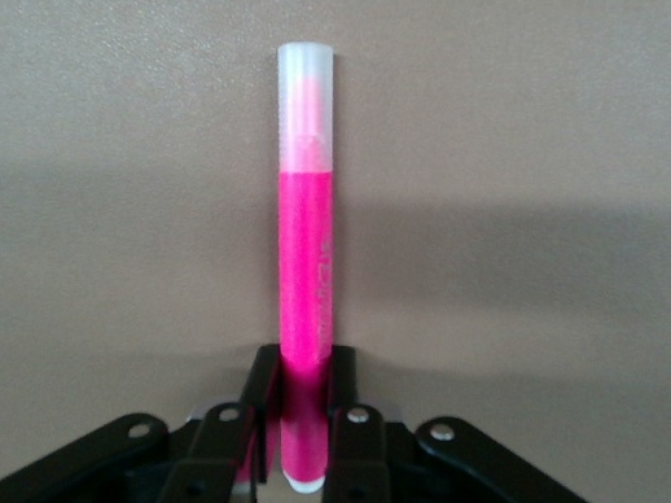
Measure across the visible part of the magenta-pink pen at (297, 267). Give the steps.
Real span ~ 1.4 cm
Opposite edges: (280, 267), (330, 267)
Span in pixels = 330 - 280 = 50 px
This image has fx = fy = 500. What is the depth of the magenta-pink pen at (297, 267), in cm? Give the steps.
Distance from the camera = focal length * real span / span in pixels = 500 * 1.4 / 50 = 14.0 cm
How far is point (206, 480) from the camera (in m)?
0.090
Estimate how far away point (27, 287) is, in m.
0.156
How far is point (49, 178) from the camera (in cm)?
15.2
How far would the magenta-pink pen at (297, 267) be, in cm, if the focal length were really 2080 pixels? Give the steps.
Distance from the camera = focal length * real span / span in pixels = 2080 * 1.4 / 50 = 58.2 cm
